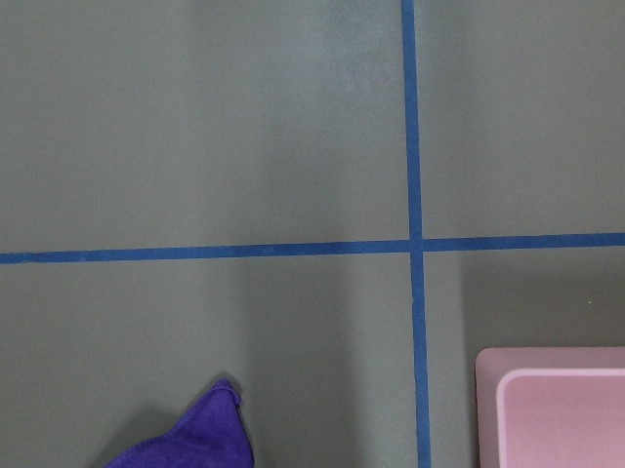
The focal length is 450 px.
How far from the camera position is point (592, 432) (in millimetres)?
333

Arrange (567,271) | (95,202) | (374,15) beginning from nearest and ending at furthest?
(567,271) → (374,15) → (95,202)

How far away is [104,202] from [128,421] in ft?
0.634

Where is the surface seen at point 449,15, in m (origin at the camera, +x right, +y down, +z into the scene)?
(0.110, -0.176, 0.365)

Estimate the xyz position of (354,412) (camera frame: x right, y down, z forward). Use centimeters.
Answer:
(3.3, 14.5, 36.2)

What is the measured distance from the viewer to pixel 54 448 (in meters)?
0.399

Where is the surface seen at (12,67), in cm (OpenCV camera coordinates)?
(-28.3, -15.5, 42.1)

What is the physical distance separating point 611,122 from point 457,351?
21.2 centimetres

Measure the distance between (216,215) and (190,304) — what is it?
0.079 meters

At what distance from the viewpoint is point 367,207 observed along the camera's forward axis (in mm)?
368

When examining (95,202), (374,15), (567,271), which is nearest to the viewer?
(567,271)

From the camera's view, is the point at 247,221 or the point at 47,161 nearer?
the point at 247,221

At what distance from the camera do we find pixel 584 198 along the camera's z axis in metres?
0.344

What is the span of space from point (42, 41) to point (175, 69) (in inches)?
5.37

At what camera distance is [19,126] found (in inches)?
16.43

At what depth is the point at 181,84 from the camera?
1.298 ft

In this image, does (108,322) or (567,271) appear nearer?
(567,271)

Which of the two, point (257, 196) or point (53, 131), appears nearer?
point (257, 196)

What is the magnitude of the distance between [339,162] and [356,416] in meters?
0.207

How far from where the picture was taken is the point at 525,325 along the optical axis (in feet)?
1.136

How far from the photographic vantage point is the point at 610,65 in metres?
0.345

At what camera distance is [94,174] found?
0.404 m

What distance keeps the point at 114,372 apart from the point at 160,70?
10.59 inches
